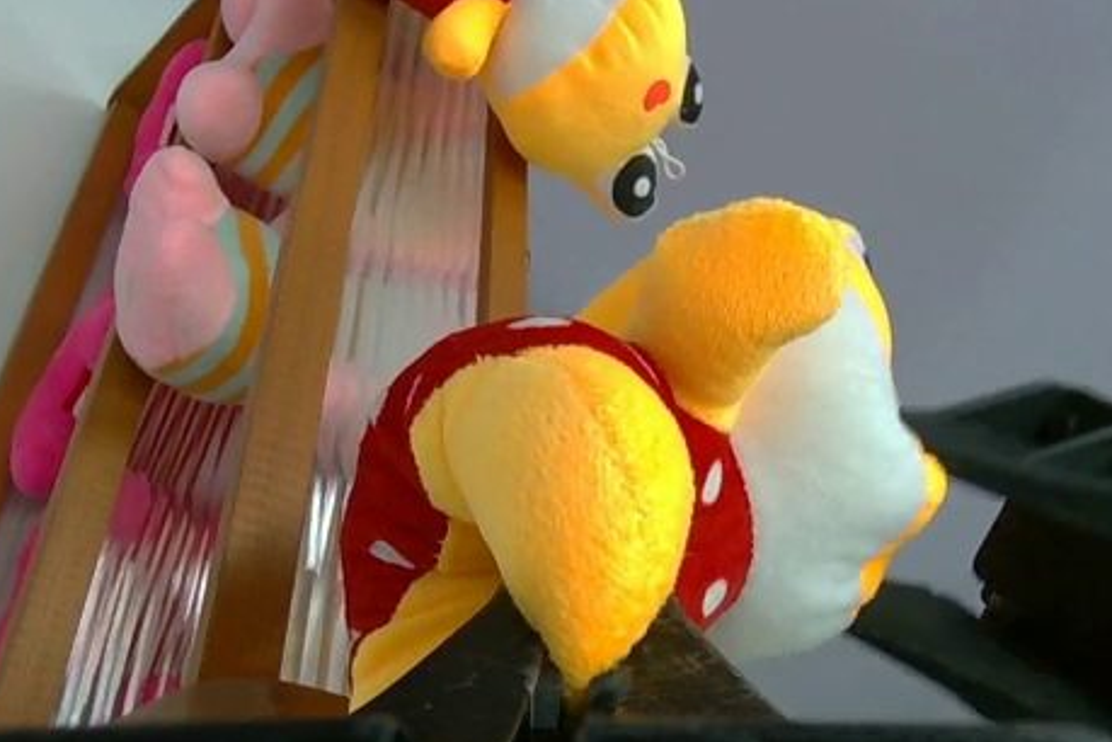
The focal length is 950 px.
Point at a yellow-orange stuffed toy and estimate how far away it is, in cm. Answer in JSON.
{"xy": [614, 437], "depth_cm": 10.7}
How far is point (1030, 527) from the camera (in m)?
0.26
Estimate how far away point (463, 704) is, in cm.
7.9
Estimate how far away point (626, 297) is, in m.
0.16
